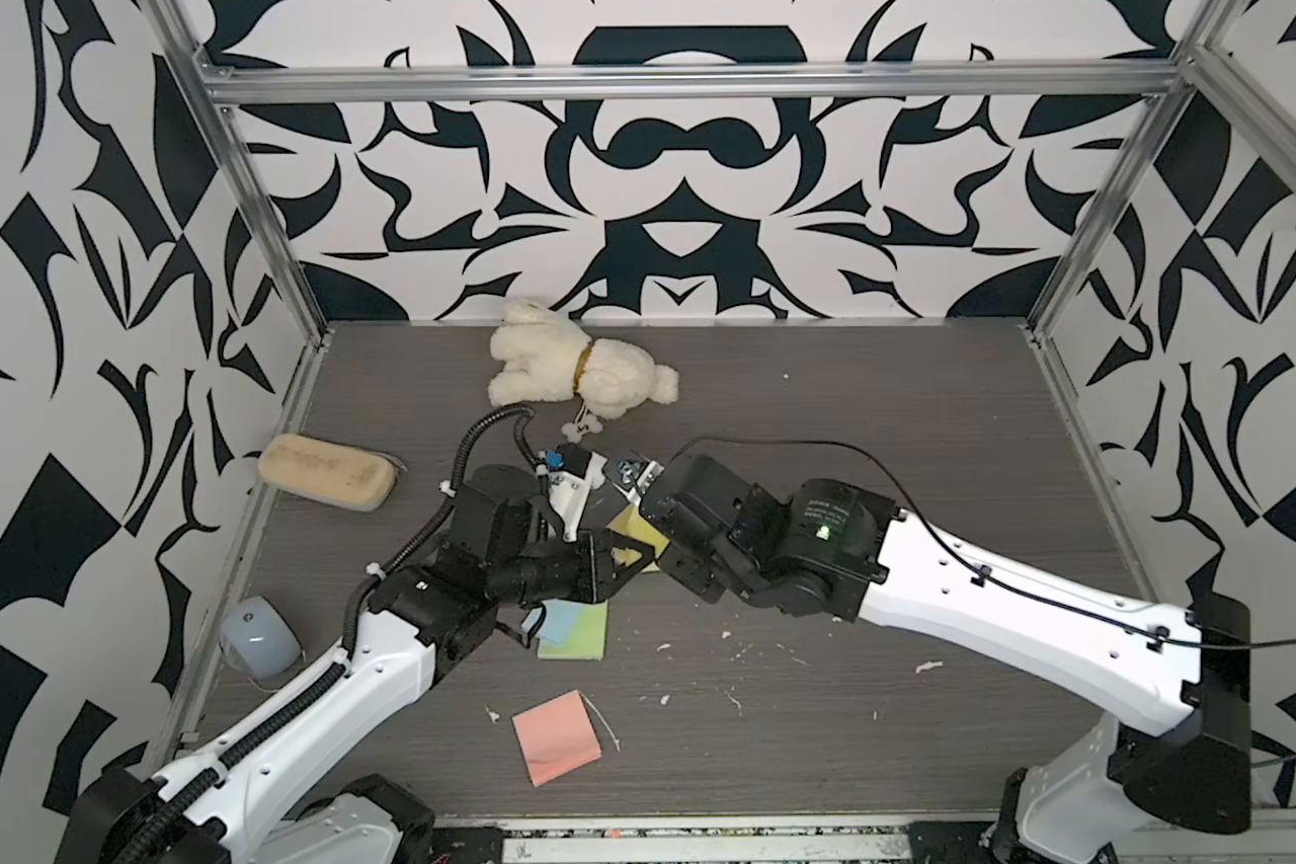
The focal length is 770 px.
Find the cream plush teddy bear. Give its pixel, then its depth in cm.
(538, 352), 105.3 cm
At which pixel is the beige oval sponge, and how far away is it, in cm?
(352, 476), 99.0 cm
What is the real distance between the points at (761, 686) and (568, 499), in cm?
34.2
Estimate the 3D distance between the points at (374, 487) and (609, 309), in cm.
47.7
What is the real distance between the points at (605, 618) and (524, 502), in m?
0.339
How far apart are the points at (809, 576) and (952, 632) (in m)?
0.089
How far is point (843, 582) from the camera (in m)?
0.466
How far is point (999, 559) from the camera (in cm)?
47.5
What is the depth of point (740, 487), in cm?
53.2
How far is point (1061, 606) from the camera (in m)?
0.447
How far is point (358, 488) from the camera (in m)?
0.989
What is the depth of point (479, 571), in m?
0.615
